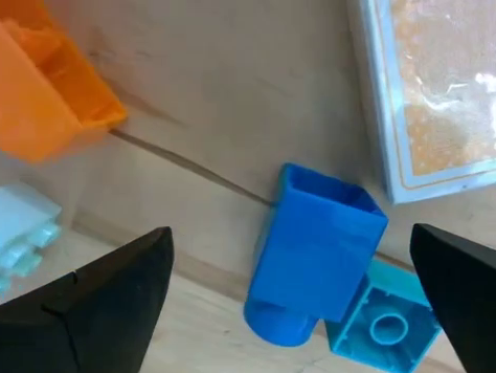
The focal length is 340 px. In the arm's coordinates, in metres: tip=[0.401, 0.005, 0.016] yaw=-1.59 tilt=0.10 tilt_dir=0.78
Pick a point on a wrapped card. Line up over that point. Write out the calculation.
Wrapped card: pixel (479, 85)
Spot straight below the gripper: (300, 243)
Error right in the picture ~ 0.050 m
Error up in the picture ~ 0.049 m
Picture right, in the arm's axes = (cos(yaw), sin(yaw)) = (cos(-1.59), sin(-1.59)) = (-0.019, -1.000)
Picture up, in the arm's axes = (-sin(yaw), cos(yaw)) = (1.000, -0.019)
Move = error right * picture right + error up * picture up = 0.050 * (-0.019, -1.000) + 0.049 * (1.000, -0.019) = (0.048, -0.051) m
Goal = tip + move = (0.401, 0.005) + (0.048, -0.051) = (0.449, -0.046) m
Distance to move = sqrt(0.048**2 + (-0.051)**2) = 0.070 m
Lined up already (within 0.02 m)? 0.070 >= 0.02, so no
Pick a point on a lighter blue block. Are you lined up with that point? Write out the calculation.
Lighter blue block: pixel (385, 325)
Spot straight below the gripper: (300, 243)
Error right in the picture ~ 0.032 m
Error up in the picture ~ -0.033 m
Picture right, in the arm's axes = (cos(yaw), sin(yaw)) = (cos(-1.59), sin(-1.59)) = (-0.019, -1.000)
Picture up, in the arm's axes = (-sin(yaw), cos(yaw)) = (1.000, -0.019)
Move = error right * picture right + error up * picture up = 0.032 * (-0.019, -1.000) + (-0.033) * (1.000, -0.019) = (-0.034, -0.031) m
Goal = tip + move = (0.401, 0.005) + (-0.034, -0.031) = (0.367, -0.026) m
Distance to move = sqrt((-0.034)**2 + (-0.031)**2) = 0.046 m
Lined up (within 0.02 m)? 0.046 >= 0.02, so no
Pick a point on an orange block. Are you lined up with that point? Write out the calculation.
Orange block: pixel (24, 89)
Spot straight below the gripper: (300, 243)
Error right in the picture ~ -0.073 m
Error up in the picture ~ 0.049 m
Picture right, in the arm's axes = (cos(yaw), sin(yaw)) = (cos(-1.59), sin(-1.59)) = (-0.019, -1.000)
Picture up, in the arm's axes = (-sin(yaw), cos(yaw)) = (1.000, -0.019)
Move = error right * picture right + error up * picture up = -0.073 * (-0.019, -1.000) + 0.049 * (1.000, -0.019) = (0.050, 0.072) m
Goal = tip + move = (0.401, 0.005) + (0.050, 0.072) = (0.451, 0.077) m
Distance to move = sqrt(0.050**2 + 0.072**2) = 0.088 m
Lined up (within 0.02 m)? 0.088 >= 0.02, so no
